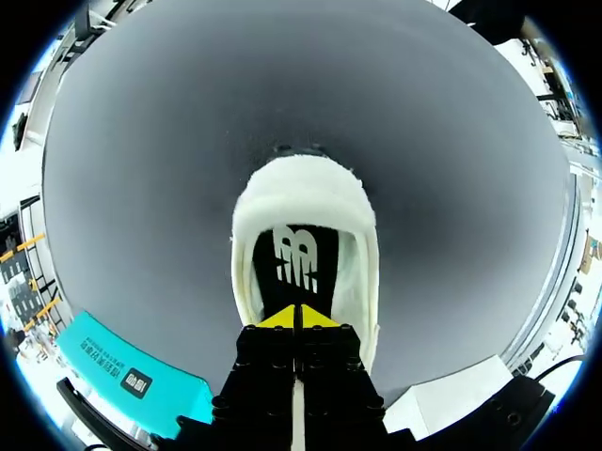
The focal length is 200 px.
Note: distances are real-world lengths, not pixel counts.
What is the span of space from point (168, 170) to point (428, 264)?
29.0 cm

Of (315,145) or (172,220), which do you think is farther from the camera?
(172,220)

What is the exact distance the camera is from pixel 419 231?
0.568 feet

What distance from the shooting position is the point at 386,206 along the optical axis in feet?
0.549

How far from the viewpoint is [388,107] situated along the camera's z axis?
142 mm

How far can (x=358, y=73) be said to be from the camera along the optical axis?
133mm

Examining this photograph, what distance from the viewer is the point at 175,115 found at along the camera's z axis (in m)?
0.145

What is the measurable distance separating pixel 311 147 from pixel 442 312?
0.266m

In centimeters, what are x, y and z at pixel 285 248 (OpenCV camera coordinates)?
(-0.9, 1.2, 13.3)

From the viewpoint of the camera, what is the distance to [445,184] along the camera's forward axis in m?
0.159

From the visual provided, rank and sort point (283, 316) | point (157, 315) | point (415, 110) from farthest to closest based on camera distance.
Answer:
point (157, 315) > point (415, 110) > point (283, 316)

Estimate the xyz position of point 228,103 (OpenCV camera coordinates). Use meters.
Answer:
(-0.064, -0.114, 0.144)

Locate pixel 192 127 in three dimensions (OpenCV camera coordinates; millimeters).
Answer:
(-101, -97, 150)

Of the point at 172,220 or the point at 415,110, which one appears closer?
the point at 415,110

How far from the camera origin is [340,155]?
0.156 metres

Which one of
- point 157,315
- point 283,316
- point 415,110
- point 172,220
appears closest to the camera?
point 283,316

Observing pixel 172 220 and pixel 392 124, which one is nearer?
pixel 392 124

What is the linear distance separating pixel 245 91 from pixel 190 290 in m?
0.216

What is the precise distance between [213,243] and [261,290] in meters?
0.073

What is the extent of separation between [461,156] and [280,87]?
195 millimetres

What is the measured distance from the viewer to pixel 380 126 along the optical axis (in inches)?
5.81

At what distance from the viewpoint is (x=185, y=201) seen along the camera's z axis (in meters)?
0.169

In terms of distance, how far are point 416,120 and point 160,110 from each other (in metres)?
0.258
